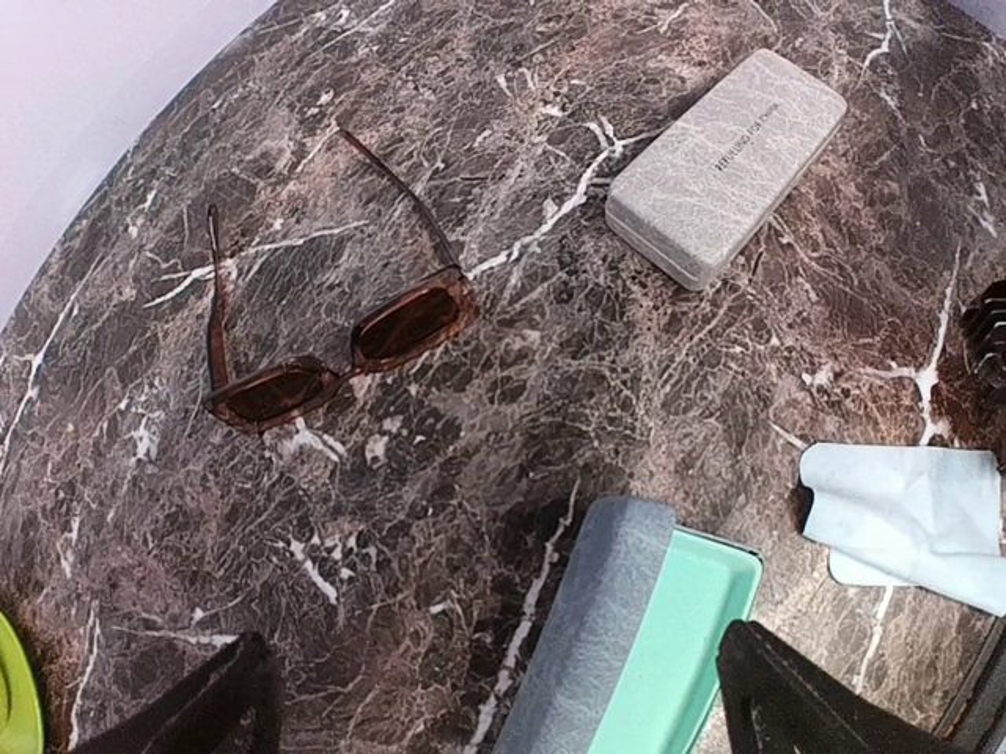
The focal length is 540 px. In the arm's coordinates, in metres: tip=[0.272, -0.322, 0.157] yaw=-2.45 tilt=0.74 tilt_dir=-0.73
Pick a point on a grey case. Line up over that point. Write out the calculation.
Grey case: at (703, 187)
Spot straight below the gripper: (545, 596)
Error right in the picture ≈ 0.087 m
Error up in the picture ≈ 0.180 m
Picture right, in the arm's axes = (cos(yaw), sin(yaw)) = (cos(-2.45), sin(-2.45)) = (-0.770, -0.638)
Picture up, in the arm's axes = (-sin(yaw), cos(yaw)) = (0.638, -0.770)
Move = error right * picture right + error up * picture up = 0.087 * (-0.770, -0.638) + 0.180 * (0.638, -0.770) = (0.048, -0.194) m
Goal = tip + move = (0.272, -0.322) + (0.048, -0.194) = (0.320, -0.516) m
Length of the move = sqrt(0.048^2 + (-0.194)^2) = 0.200 m
Lined up to begin with (within 0.02 m)? 0.200 >= 0.02, so no
